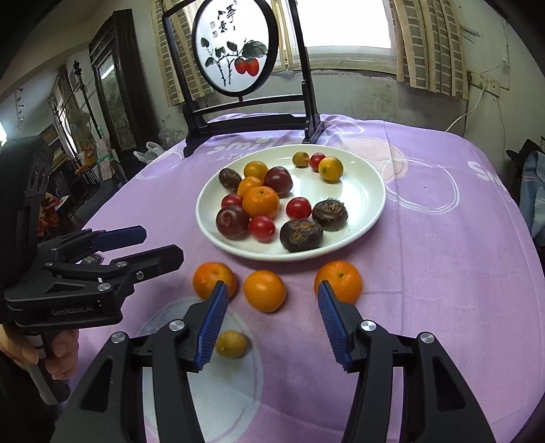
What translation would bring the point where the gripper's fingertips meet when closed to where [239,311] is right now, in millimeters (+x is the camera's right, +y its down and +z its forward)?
(-34, 41, 64)

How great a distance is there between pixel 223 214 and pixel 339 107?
0.963 m

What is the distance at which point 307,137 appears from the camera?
39.3 cm

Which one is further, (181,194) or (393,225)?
(181,194)

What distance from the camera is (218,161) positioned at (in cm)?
42.4

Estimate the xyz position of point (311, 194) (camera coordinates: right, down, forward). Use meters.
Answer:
(0.054, -0.054, 0.293)

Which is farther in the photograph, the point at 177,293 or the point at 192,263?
the point at 192,263

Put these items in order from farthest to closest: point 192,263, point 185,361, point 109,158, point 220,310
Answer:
1. point 109,158
2. point 192,263
3. point 220,310
4. point 185,361

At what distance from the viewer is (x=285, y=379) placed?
0.463 feet

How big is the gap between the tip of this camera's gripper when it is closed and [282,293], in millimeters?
52

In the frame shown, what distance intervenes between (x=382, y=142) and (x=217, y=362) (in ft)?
1.461

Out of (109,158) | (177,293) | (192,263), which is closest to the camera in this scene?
(177,293)

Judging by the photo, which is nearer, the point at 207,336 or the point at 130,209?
the point at 207,336

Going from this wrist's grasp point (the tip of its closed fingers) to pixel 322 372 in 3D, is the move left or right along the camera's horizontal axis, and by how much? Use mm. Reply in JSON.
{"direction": "right", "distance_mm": 39}

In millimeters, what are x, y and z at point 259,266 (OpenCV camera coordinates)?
(-15, 37, 227)

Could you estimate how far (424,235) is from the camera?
0.204 meters

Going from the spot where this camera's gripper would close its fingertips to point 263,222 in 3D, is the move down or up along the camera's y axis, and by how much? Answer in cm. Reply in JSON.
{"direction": "up", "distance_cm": 4.7}

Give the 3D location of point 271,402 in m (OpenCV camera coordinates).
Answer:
(-0.002, 0.137, 0.128)

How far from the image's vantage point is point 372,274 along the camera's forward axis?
0.633ft

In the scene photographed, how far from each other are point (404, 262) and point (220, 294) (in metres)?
0.188

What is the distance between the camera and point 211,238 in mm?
220

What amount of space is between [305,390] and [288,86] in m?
1.157

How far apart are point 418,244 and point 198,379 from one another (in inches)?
10.61

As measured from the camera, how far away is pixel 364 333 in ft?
0.233

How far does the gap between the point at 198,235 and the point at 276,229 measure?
0.363 ft

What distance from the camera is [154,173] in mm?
469

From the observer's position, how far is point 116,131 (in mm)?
1266
